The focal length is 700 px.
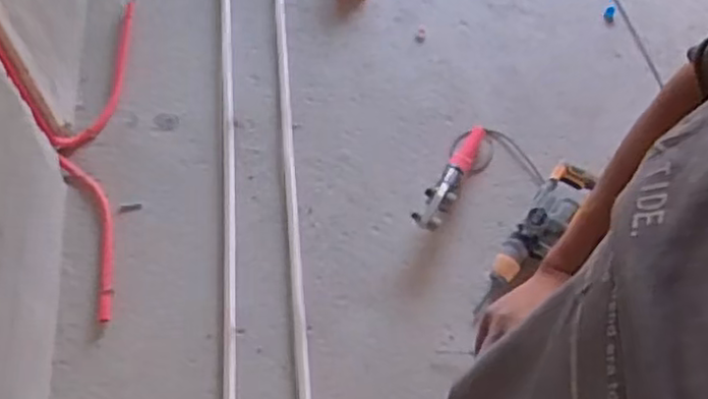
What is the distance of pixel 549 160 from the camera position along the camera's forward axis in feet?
6.142

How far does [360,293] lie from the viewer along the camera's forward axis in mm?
1623

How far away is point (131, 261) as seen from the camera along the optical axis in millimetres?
1598

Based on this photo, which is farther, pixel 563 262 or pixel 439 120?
pixel 439 120

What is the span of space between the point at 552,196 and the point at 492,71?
418 mm

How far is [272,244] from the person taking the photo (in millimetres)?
1639

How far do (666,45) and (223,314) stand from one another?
143.1cm

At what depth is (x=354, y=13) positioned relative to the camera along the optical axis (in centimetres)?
194.3

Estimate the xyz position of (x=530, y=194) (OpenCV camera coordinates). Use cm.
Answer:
(43.7, -1.1, 173.3)

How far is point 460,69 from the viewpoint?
190.5 cm

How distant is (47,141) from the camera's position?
1580mm

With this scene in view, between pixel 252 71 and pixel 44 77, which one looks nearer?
pixel 44 77

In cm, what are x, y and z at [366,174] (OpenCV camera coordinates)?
(3.2, -6.2, 174.0)

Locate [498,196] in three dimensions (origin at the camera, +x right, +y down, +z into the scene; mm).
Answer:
(359, -6, 1732)

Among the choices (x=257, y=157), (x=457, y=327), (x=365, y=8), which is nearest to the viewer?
(x=457, y=327)

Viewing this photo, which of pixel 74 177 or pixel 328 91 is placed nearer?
pixel 74 177

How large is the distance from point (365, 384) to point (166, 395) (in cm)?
43.0

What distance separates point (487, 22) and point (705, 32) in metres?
0.647

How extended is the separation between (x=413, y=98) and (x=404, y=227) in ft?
1.277

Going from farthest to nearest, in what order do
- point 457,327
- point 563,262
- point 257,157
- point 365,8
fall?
point 365,8, point 257,157, point 457,327, point 563,262

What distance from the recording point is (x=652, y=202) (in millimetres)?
312

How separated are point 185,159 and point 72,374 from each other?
55.8 cm

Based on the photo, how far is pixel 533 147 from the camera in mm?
1869
